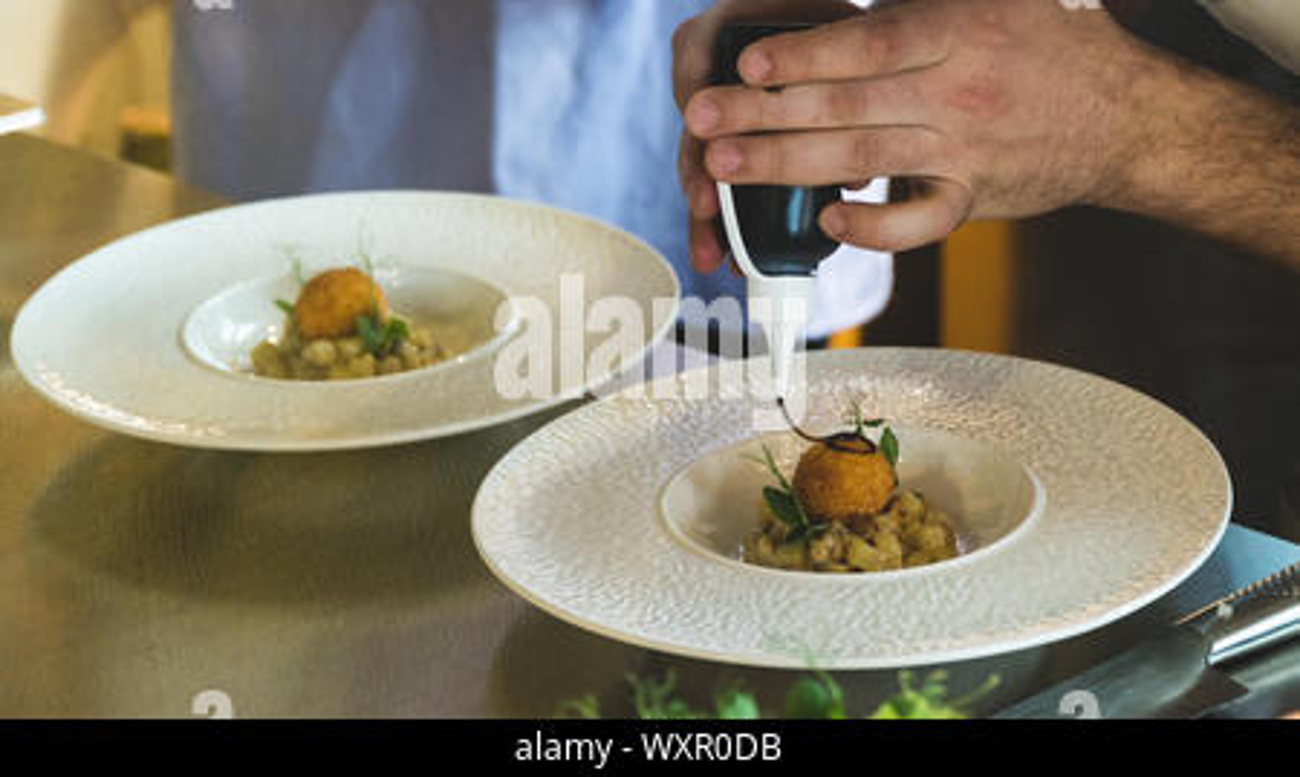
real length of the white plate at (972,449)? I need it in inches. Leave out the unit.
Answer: 10.9
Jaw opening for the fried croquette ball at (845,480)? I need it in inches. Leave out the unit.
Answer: 1.5
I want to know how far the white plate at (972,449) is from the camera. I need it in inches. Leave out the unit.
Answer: 37.2
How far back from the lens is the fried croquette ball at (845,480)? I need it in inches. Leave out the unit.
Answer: 35.1
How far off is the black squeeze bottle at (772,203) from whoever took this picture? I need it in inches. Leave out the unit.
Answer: 35.1
